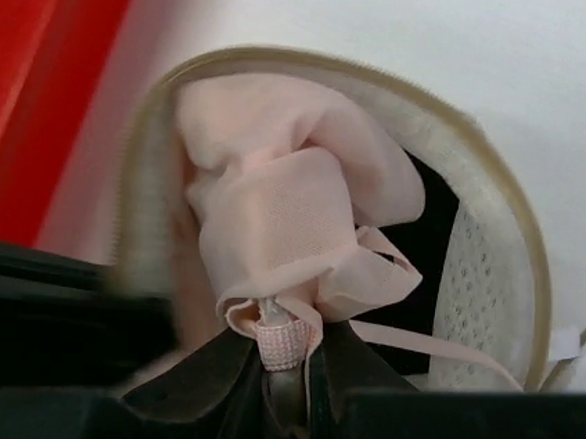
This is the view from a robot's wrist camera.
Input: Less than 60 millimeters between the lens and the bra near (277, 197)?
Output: no
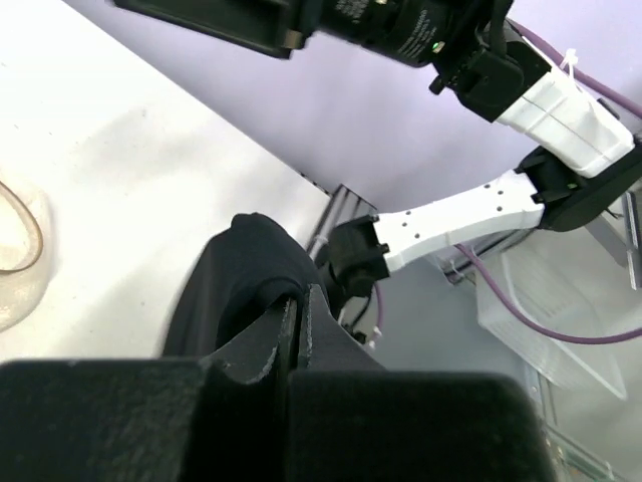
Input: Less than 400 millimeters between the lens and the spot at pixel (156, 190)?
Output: no
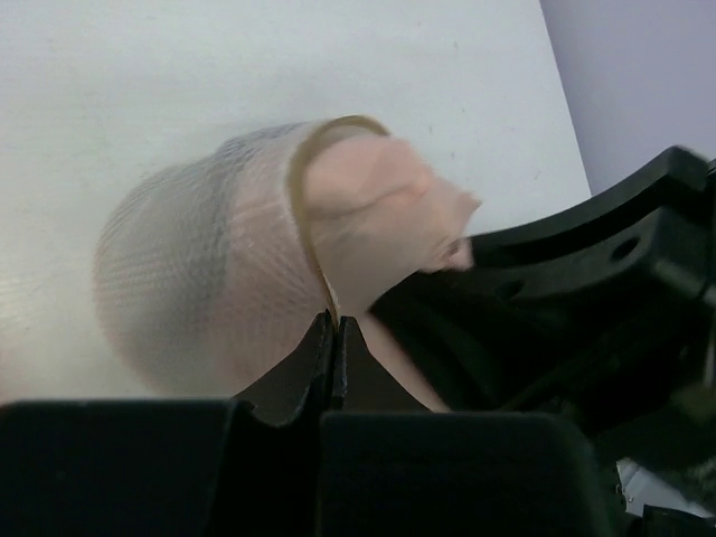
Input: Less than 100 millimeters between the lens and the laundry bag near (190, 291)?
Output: no
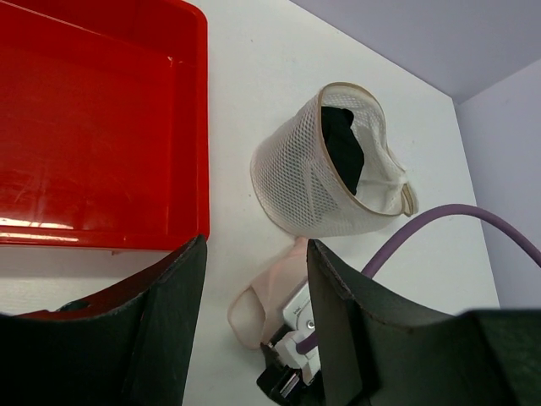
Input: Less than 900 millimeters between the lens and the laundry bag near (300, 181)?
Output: yes
